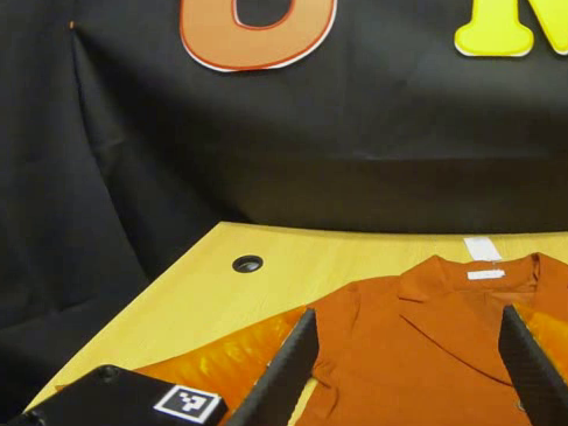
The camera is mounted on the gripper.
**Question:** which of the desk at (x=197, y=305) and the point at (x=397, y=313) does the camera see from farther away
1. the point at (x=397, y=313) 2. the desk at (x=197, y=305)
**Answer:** 2. the desk at (x=197, y=305)

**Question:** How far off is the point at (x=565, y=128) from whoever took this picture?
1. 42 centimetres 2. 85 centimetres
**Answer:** 1. 42 centimetres

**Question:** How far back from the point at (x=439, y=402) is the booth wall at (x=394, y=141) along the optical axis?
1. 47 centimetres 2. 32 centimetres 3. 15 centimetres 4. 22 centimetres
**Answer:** 4. 22 centimetres

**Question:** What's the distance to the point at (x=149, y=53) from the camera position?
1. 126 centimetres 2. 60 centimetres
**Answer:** 2. 60 centimetres

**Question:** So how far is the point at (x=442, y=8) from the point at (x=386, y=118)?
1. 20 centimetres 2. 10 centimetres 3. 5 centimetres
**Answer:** 1. 20 centimetres

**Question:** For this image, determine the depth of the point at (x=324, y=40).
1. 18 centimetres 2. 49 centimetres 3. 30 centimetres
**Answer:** 2. 49 centimetres

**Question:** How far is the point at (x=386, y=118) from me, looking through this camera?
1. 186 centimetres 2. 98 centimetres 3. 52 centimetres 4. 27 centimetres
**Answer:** 3. 52 centimetres

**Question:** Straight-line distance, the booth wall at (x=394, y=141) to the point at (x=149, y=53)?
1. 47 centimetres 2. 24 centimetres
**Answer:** 1. 47 centimetres

